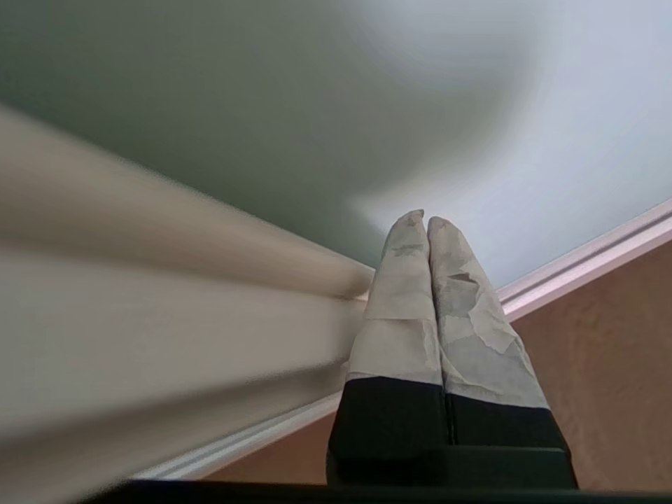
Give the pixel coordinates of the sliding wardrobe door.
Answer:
(137, 308)

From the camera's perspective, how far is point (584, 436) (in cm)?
68.5

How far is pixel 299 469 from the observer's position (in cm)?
82.5

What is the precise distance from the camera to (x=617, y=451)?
2.191 feet

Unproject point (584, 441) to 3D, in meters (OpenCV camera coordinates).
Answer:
(0.400, 0.306, 0.684)

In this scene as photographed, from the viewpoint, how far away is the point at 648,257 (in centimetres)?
70.1

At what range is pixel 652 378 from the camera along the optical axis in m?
0.671

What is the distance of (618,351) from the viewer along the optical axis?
691 mm

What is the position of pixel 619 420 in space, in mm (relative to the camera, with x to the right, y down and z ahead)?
(454, 271, 675)

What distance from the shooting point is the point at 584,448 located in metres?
0.682

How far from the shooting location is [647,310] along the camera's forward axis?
2.260 ft
